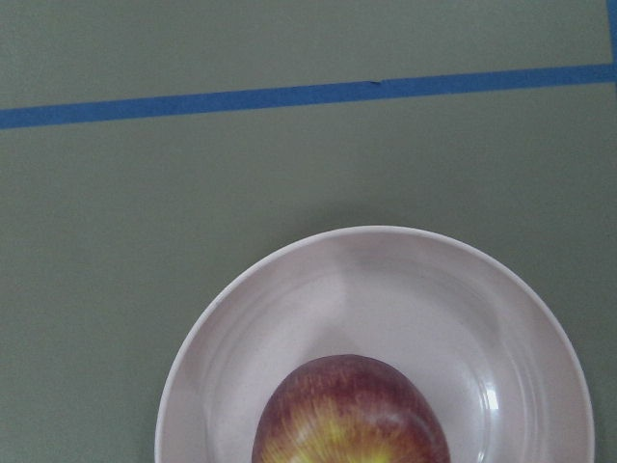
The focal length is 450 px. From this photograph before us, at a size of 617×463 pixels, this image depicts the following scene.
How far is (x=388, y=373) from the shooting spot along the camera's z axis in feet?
0.589

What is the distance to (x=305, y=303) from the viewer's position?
0.224 metres

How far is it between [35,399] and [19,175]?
0.114 metres

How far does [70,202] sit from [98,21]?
9.4 centimetres

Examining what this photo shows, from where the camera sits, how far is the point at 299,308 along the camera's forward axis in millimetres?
224

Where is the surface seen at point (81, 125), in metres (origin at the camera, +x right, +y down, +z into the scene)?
(-0.116, -0.055, 0.229)

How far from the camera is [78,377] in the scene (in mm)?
227

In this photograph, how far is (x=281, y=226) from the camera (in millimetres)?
231

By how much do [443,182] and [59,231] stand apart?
0.199 m

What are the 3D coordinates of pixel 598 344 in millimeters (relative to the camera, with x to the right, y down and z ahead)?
(152, 59, 235)

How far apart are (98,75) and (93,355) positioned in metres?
0.143

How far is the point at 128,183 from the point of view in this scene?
9.02 inches

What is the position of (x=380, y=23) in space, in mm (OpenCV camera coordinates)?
(38, -110, 235)

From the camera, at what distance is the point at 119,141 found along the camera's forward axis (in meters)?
0.229

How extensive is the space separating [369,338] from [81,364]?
14.7 centimetres

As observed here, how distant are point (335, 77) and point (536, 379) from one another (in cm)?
18.2

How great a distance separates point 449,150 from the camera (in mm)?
234

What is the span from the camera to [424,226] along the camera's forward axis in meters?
0.234
